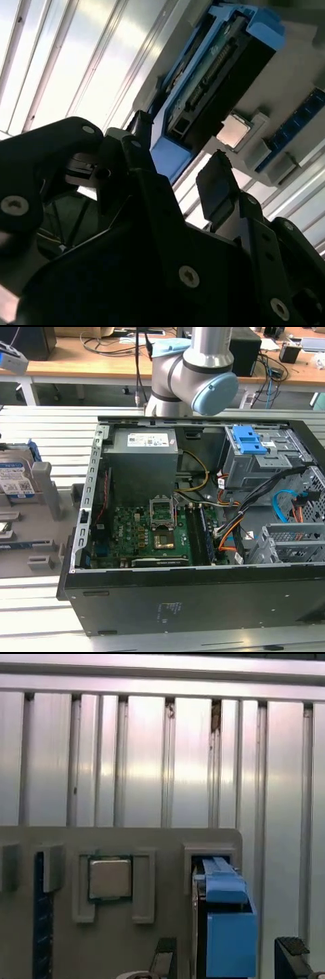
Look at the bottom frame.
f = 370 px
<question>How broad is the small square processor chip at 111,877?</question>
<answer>3.2 centimetres</answer>
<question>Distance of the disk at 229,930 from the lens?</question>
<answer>15.2 centimetres</answer>
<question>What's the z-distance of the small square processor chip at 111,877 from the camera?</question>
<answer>29.2 centimetres</answer>
